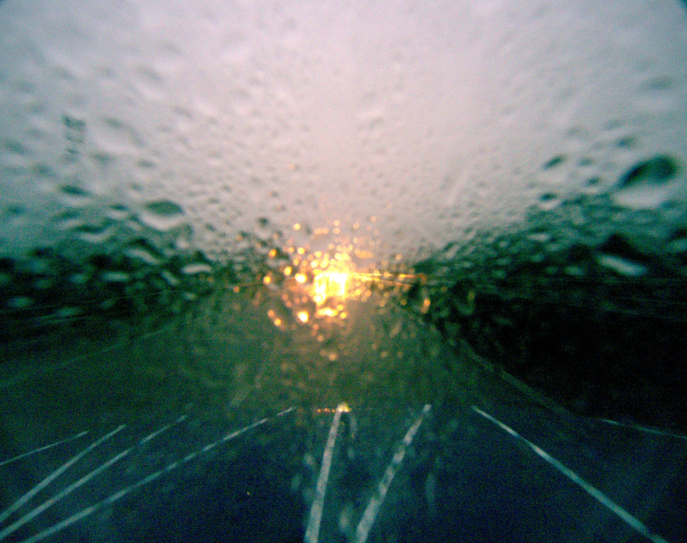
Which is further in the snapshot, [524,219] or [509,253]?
[509,253]

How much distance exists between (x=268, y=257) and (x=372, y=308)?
1756 inches

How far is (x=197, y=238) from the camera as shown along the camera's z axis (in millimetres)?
23510

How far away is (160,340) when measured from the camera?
6835 millimetres

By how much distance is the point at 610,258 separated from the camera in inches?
820

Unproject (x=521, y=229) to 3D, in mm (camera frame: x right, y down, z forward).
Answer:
(20405, -4756, 30195)

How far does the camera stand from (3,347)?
6614mm

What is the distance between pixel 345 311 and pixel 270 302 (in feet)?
21.3

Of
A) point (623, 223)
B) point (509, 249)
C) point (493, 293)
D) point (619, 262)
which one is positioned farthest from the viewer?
point (509, 249)

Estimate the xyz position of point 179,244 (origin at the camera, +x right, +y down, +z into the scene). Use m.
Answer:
(-15.05, -2.45, 23.63)

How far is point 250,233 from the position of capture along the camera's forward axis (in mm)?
48256

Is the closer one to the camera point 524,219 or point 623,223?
point 623,223

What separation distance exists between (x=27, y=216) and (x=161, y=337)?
41.4 feet

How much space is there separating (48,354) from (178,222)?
19.9 meters

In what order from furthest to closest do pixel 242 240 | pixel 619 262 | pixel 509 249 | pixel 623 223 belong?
pixel 242 240 > pixel 509 249 > pixel 623 223 > pixel 619 262

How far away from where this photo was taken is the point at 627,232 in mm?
23863

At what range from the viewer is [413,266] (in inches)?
2869

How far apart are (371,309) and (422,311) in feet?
6.94

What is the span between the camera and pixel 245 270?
4380cm

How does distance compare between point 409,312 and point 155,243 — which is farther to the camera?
point 155,243

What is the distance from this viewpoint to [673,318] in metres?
2.84

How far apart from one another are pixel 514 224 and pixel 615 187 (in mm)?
9734

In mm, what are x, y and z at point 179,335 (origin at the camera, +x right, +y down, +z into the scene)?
(-4653, 1820, 7301)
